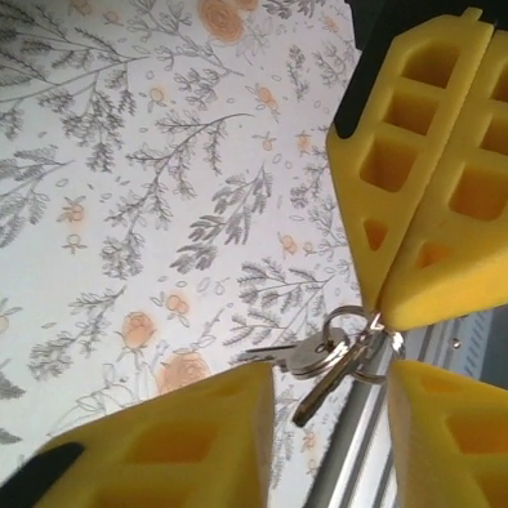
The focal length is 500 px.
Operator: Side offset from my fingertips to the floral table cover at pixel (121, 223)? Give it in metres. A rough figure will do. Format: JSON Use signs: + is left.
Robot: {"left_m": 0.11}
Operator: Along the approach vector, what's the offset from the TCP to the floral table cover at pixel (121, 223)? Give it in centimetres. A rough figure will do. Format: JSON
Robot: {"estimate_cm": 17}
